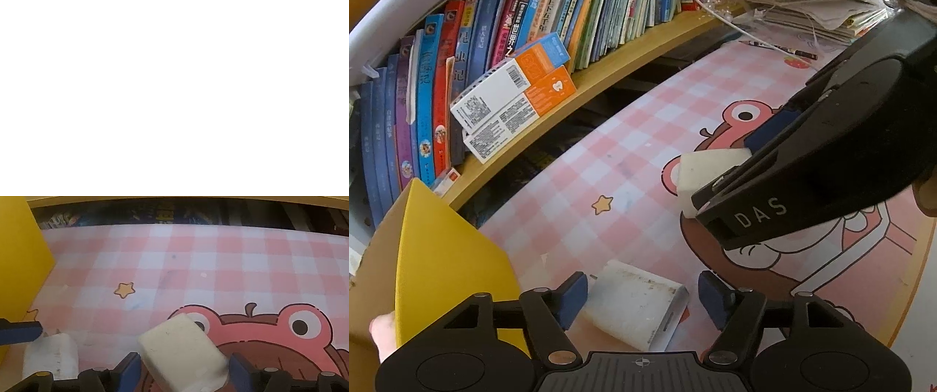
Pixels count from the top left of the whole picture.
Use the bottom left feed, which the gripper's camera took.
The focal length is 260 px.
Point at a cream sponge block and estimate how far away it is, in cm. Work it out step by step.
Position in the image: (182, 360)
Opposite edges: (154, 379), (211, 340)
Apparent span = sqrt((211 - 154)**2 + (379 - 340)**2) = 69 px
True span ~ 4.2 cm
Depth = focal length * true span / apparent span = 260 * 4.2 / 69 = 15.8 cm
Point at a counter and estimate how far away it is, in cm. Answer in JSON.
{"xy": [261, 273], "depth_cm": 24.1}
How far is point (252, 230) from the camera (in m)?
0.285
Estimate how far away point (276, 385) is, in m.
0.085
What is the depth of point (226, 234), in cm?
28.4
